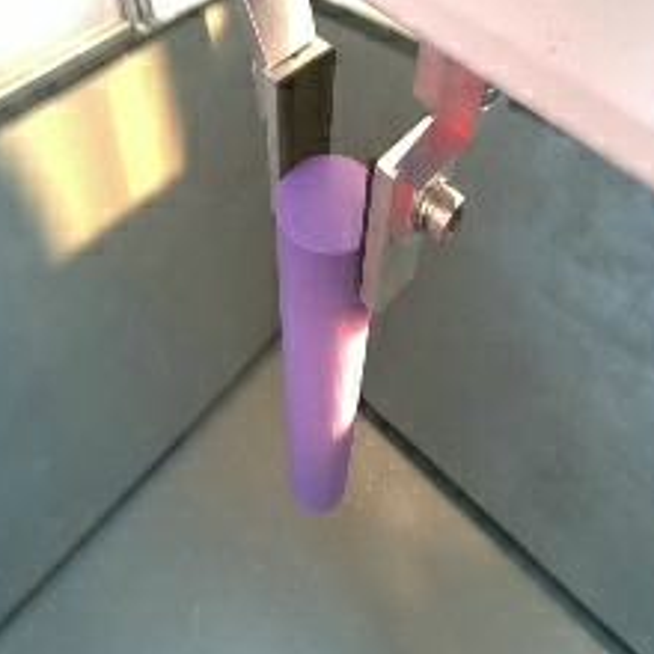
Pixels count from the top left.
If I'm looking through this camera, how far away is the point at <274, 156>? -> 14.5 cm.
depth from camera for the point at <527, 230> -> 32.9 cm.
How far do you reckon the point at <93, 483> is from the point at <548, 590>? -> 32.8 cm.
Distance, the point at <480, 364> to the point at <376, 43>? -> 21.0 cm.
What's the depth of the point at <376, 43> in this frame? -> 38.1 cm.
Find out if the point at <93, 483> is farther than 82 cm from the camera -> No.
what depth is the point at <322, 376> at -> 17.1 cm.
